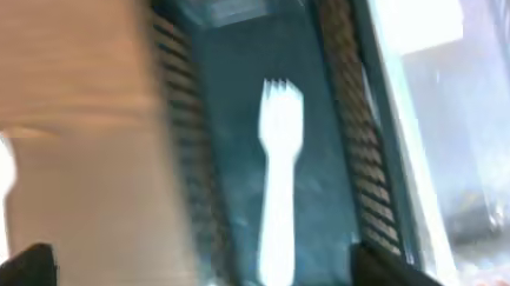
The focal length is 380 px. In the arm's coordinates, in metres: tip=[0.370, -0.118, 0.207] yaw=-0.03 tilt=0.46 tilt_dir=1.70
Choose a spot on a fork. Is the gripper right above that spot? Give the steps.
Fork: pixel (277, 188)
Where the gripper would land: (233, 166)
Error right in the image ≈ 0.035 m
Error up in the image ≈ -0.017 m
Image right, in the arm's axes = (cos(yaw), sin(yaw)) = (cos(-0.03), sin(-0.03)) = (1.000, -0.030)
Image up, in the arm's axes = (-sin(yaw), cos(yaw)) = (0.030, 1.000)
Move = error right × image right + error up × image up = 0.035 × (1.000, -0.030) + (-0.017) × (0.030, 1.000) = (0.034, -0.018) m
Goal = tip + move = (0.370, -0.118) + (0.034, -0.018) = (0.404, -0.136) m
Length of the move = √(0.034² + (-0.018)²) = 0.038 m
Lined up (within 0.02 m)? 0.038 ≥ 0.02, so no
